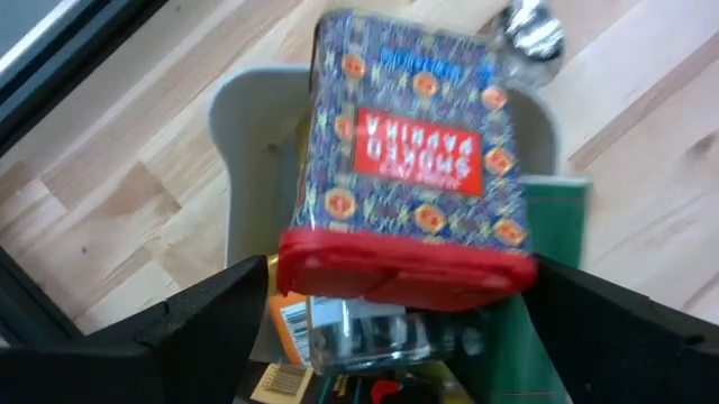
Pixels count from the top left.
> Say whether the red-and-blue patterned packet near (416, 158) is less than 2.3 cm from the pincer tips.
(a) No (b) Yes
a
